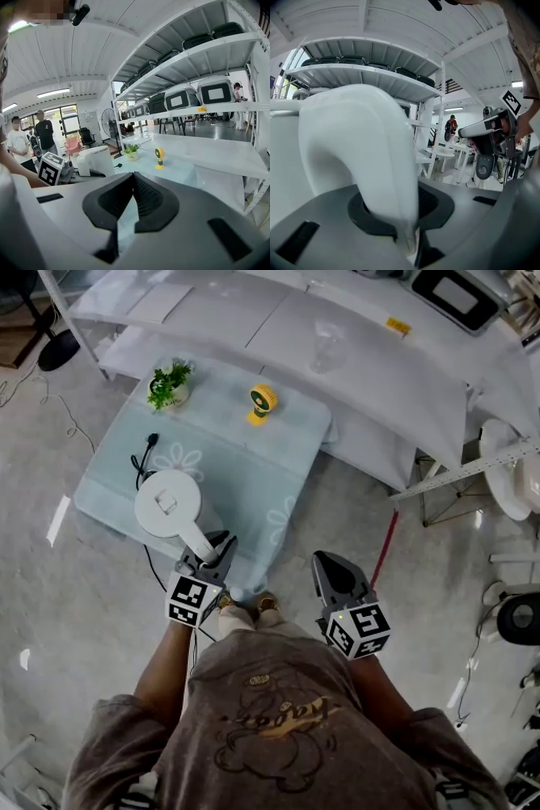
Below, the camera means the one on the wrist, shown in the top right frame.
Give the depth of the spot at <455, 87> relative to the camera.
Options: 3212 mm | 773 mm | 6549 mm | 1575 mm
-> 3212 mm
If I'm looking through this camera, how far away is the spot at <403, 105>?
Options: 904 mm | 542 mm
-> 904 mm
I'd like the distance from the camera to the spot at <432, 150>.
Options: 316 mm | 618 mm | 1208 mm | 162 mm
-> 1208 mm
Can you tell me which is farther away, the spot at <471, 114> or the spot at <347, 79>?
Options: the spot at <471, 114> | the spot at <347, 79>
-> the spot at <471, 114>
Say the depth of the spot at <409, 78>.
Options: 368 mm | 2598 mm | 1354 mm | 706 mm
-> 706 mm
Range to the spot at <398, 85>?
Options: 841 mm | 1267 mm | 558 mm | 371 mm
-> 841 mm
